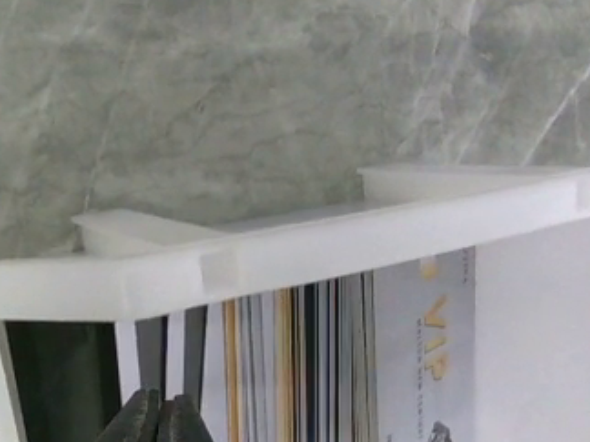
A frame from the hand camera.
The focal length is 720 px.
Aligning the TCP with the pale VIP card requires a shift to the right.
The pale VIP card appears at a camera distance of 20.6cm.
